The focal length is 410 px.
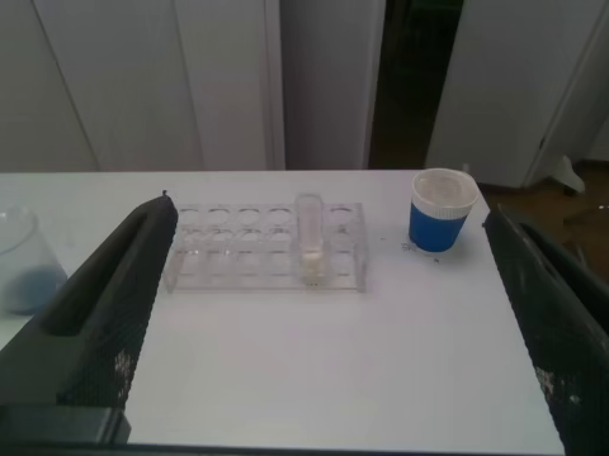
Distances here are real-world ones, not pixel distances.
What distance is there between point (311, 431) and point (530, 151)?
1535mm

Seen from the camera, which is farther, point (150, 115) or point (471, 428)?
point (150, 115)

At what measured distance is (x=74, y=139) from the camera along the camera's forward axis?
1416 millimetres

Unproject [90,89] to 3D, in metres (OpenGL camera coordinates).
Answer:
(-0.688, 0.447, -1.306)

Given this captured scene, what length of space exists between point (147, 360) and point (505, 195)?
5.299 ft

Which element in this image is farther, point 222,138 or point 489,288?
point 222,138

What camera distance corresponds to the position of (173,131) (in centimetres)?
139.3

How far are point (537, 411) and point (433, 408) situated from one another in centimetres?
9.7

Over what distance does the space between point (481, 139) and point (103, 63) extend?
4.418 feet

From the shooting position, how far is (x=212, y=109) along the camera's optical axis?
1257 millimetres

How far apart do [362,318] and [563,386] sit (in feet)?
1.234

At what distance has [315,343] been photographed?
17.06 inches

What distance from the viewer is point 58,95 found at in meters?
1.313

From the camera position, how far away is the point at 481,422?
37.6cm

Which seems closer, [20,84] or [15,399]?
[15,399]

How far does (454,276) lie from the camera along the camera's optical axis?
49.8cm

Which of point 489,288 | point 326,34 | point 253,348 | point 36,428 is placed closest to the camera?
point 36,428

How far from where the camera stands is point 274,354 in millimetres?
425

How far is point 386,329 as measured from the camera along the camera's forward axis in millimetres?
445

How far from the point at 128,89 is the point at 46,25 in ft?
0.883

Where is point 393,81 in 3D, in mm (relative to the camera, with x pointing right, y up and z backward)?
(524, 861, -2435)

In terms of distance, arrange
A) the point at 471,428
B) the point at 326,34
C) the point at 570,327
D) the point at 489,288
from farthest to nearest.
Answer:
the point at 326,34 > the point at 489,288 > the point at 471,428 > the point at 570,327

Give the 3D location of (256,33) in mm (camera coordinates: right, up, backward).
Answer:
(-109, 443, -935)
